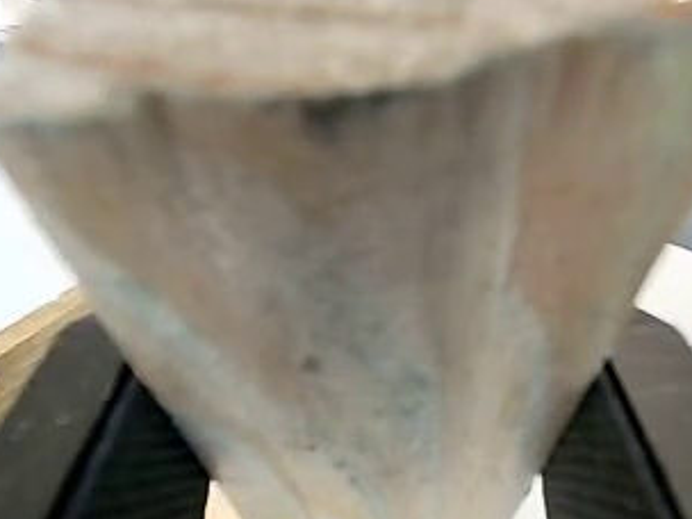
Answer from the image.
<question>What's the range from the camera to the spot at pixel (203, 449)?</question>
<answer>The depth is 76 millimetres.</answer>
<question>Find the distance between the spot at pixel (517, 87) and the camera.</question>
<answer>44 millimetres.</answer>
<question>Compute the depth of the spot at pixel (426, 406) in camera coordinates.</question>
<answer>Roughly 63 millimetres from the viewpoint.</answer>
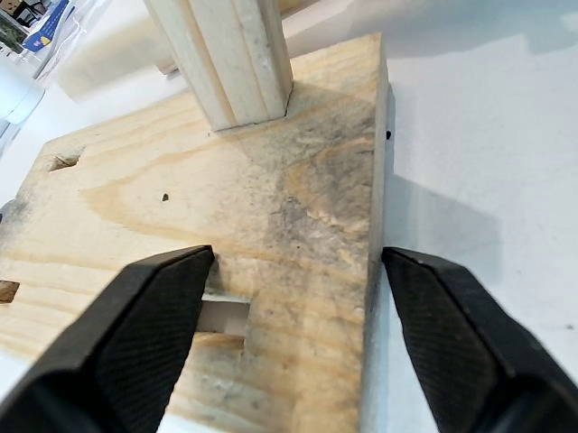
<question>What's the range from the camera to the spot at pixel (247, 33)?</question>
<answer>The depth is 97 millimetres.</answer>
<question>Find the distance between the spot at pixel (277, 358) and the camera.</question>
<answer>81 millimetres.</answer>
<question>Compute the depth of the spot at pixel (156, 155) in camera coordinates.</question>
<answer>Roughly 142 millimetres from the viewpoint.</answer>
